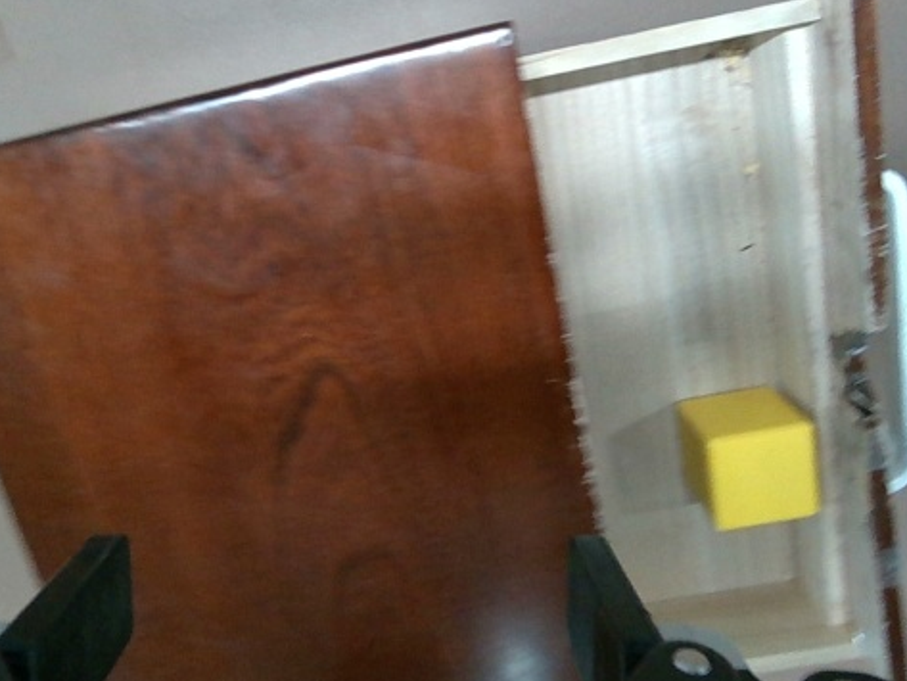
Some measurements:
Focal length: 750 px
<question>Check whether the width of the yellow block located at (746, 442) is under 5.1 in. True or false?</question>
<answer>true</answer>
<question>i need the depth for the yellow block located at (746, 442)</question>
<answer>It's about 35.1 cm away.</answer>
